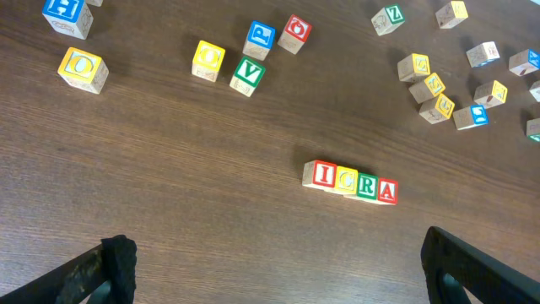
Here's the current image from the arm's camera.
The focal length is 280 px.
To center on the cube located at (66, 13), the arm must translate left.
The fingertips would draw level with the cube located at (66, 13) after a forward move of 234 millimeters.
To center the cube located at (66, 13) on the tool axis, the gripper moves 204 millimeters to the left and 78 millimeters up.
